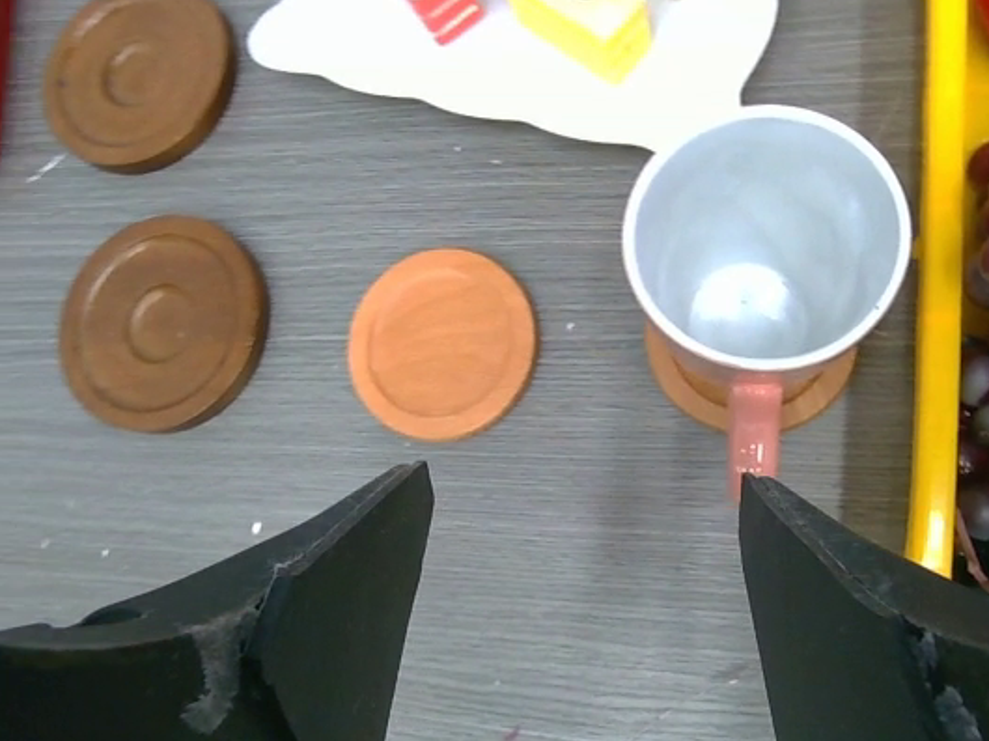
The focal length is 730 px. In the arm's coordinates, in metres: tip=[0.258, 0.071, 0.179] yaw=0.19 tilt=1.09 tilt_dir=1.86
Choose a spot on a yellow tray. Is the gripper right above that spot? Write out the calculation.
Yellow tray: at (978, 88)
Spot straight below the gripper: (662, 523)
Gap right in the image: about 0.143 m
Gap up in the image: about 0.186 m
Image right, in the arm's axes = (cos(yaw), sin(yaw)) = (cos(0.19), sin(0.19)) = (0.982, 0.189)
Image up, in the arm's axes = (-sin(yaw), cos(yaw)) = (-0.189, 0.982)
Move = gap right * image right + gap up * image up = 0.143 * (0.982, 0.189) + 0.186 * (-0.189, 0.982) = (0.105, 0.210) m
New position = tip + move = (0.258, 0.071) + (0.105, 0.210) = (0.363, 0.281) m
Length of the move = sqrt(0.105^2 + 0.210^2) = 0.235 m
Lined up (within 0.02 m)? 0.235 >= 0.02, so no
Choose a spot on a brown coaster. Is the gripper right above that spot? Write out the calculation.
Brown coaster: at (167, 307)
Spot straight below the gripper: (662, 523)
Gap right in the image: about -0.240 m
Gap up in the image: about 0.106 m
Image right, in the arm's axes = (cos(yaw), sin(yaw)) = (cos(0.19), sin(0.19)) = (0.982, 0.189)
Image up, in the arm's axes = (-sin(yaw), cos(yaw)) = (-0.189, 0.982)
Move = gap right * image right + gap up * image up = -0.240 * (0.982, 0.189) + 0.106 * (-0.189, 0.982) = (-0.256, 0.059) m
New position = tip + move = (0.258, 0.071) + (-0.256, 0.059) = (0.002, 0.130) m
Length of the move = sqrt((-0.256)^2 + 0.059^2) = 0.263 m
Lined up (within 0.02 m)? 0.263 >= 0.02, so no
